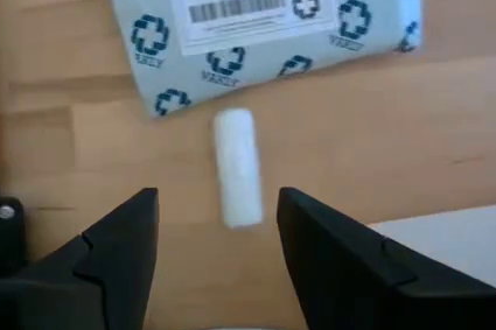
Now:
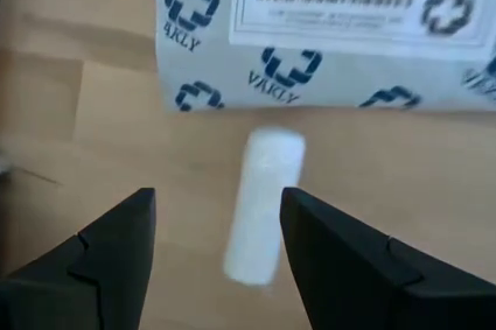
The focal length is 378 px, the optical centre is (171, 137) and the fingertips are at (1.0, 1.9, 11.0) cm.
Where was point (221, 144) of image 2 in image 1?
[194, 133]
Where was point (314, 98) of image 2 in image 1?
[248, 78]
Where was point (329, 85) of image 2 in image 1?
[255, 66]
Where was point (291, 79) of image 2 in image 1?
[230, 69]
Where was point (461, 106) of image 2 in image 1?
[335, 59]
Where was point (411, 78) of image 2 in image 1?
[301, 48]
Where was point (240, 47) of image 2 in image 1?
[191, 56]
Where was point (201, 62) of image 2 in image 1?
[167, 74]
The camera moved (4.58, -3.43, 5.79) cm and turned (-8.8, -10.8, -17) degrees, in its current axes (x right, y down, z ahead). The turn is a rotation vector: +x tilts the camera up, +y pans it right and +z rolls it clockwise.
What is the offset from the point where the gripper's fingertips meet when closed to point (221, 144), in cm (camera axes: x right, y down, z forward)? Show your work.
Same point in image 1: (194, 133)
Lens distortion: small
Corrected for the turn = (194, 133) rotated by (8.8, 10.8, 17) degrees = (276, 92)
Disparity in x = 276 - 221 = 55 px
Pixels from centre = 276 - 171 = 105 px
Depth = (focal length * move right - pixels from centre * move ahead) / disparity = (378 * 4.58 - 105 * 5.79) / 55 = (1731.24 - 607.95) / 55 = 1123.29 / 55 = 20.4 cm
Right of the camera = (x - centre x) * depth / focal length = (221 - 171) * 20.4 / 378 = 2.7 cm
Down from the camera = (y - centre y) * depth / focal length = (144 - 137) * 20.4 / 378 = 0.4 cm
Offset = (right, down, depth) - fingertips = (2.7, 0.4, 20.4) - (1.0, 1.9, 11.0) = (1.7, -1.5, 9.4) cm
Is that point where the fingertips would close? no
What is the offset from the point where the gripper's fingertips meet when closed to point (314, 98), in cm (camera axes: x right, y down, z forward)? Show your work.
Same point in image 1: (248, 78)
Lens distortion: small
Corrected for the turn = (248, 78) rotated by (8.8, 10.8, 17) degrees = (354, 51)
Disparity in y = 51 - 98 = -47 px
Pixels from centre = 51 - 137 = -86 px
Depth = (focal length * move down - pixels from centre * move ahead) / disparity = (378 * (-3.43) - (-86) * 5.79) / (-47) = (-1296.54 - (-497.94)) / (-47) = -798.6 / (-47) = 17.0 cm
Right of the camera = (x - centre x) * depth / focal length = (314 - 171) * 17.0 / 378 = 6.4 cm
Down from the camera = (y - centre y) * depth / focal length = (98 - 137) * 17.0 / 378 = -1.8 cm
Offset = (right, down, depth) - fingertips = (6.4, -1.8, 17.0) - (1.0, 1.9, 11.0) = (5.4, -3.7, 6.0) cm
Is that point where the fingertips would close? no
